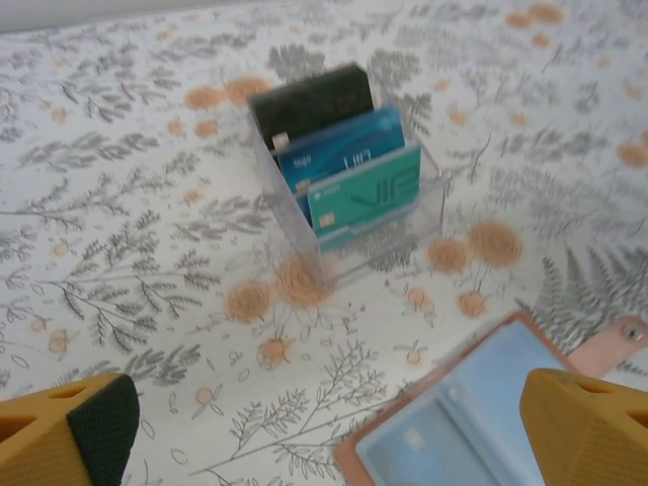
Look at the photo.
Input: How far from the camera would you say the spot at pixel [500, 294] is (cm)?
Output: 28.3 centimetres
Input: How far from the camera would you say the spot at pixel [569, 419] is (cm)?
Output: 7.7 centimetres
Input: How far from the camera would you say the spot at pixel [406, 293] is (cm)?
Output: 27.9 centimetres
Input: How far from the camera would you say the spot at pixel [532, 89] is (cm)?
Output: 39.0 centimetres
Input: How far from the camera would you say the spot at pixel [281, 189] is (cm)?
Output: 26.3 centimetres
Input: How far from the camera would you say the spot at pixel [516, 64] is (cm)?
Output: 40.7 centimetres
